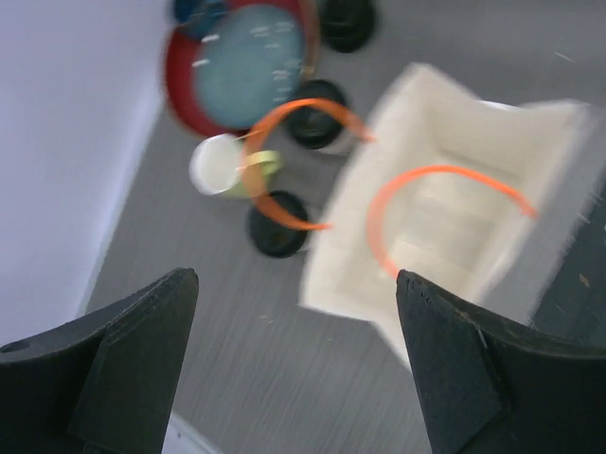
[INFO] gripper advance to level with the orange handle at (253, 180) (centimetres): 32.5
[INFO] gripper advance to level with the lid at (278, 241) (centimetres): 20.4
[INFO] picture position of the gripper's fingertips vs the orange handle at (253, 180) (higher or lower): lower
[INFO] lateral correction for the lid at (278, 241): left
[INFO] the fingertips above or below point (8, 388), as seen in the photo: above
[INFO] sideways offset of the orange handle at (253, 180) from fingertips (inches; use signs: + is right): -2.7
